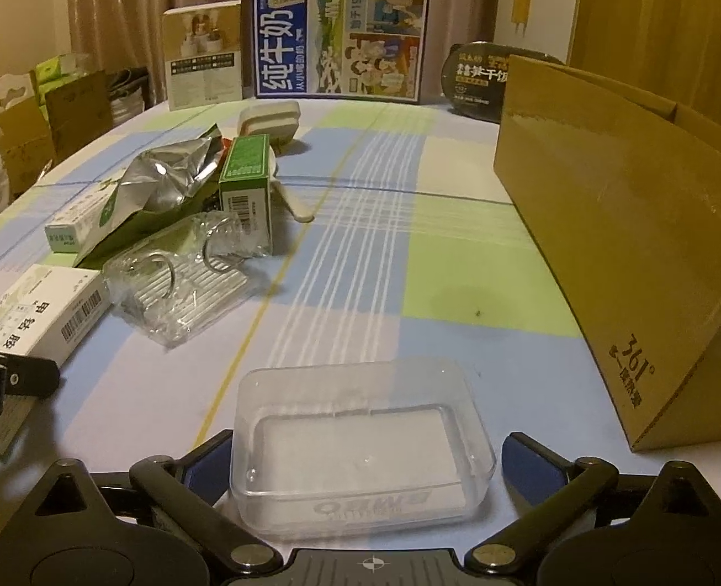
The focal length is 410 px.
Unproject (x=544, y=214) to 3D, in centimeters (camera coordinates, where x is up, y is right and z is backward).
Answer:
(5.9, 13.2, -27.6)

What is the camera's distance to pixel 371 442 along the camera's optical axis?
15.6 cm

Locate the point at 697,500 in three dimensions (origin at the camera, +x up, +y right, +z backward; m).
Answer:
(-0.040, 0.069, -0.055)

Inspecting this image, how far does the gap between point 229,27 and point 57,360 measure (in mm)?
609

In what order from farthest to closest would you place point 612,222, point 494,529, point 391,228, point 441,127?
point 441,127 > point 391,228 > point 612,222 > point 494,529

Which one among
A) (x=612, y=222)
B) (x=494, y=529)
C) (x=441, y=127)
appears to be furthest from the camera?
(x=441, y=127)

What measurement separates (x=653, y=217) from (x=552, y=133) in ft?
0.43

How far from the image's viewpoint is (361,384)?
165 mm

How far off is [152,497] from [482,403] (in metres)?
0.15

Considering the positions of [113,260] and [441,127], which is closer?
[113,260]

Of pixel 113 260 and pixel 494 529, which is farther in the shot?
pixel 113 260

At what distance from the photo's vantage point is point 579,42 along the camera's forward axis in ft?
1.92

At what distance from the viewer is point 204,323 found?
214mm

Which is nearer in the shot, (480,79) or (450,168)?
(450,168)

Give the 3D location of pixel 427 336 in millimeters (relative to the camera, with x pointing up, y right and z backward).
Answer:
(-22, 34, -212)

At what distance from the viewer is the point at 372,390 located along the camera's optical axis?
0.16 m

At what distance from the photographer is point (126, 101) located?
1.26 metres

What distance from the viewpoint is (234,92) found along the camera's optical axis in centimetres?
63.3

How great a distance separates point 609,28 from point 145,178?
2.617 ft

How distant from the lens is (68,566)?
4.0 cm

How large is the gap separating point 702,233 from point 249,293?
0.746 feet

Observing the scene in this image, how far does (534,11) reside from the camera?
30.82 inches

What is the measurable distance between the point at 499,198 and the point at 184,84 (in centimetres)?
55.8
